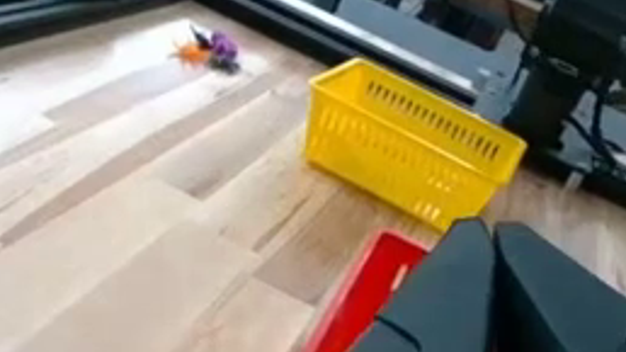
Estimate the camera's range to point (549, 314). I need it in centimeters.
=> Relative to the camera, point (549, 314) sits at a depth of 7.5 cm.
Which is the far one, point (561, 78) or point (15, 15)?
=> Of point (561, 78) and point (15, 15), the more remote from the camera is point (561, 78).
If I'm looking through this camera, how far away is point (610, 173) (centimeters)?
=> The range from the camera to point (610, 173) is 72.0 cm.
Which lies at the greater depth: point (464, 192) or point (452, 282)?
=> Between point (464, 192) and point (452, 282), the more distant from the lens is point (464, 192).
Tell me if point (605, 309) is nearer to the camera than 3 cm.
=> no
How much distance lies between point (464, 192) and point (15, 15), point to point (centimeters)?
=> Point (464, 192) and point (15, 15) sit about 33.7 cm from each other.
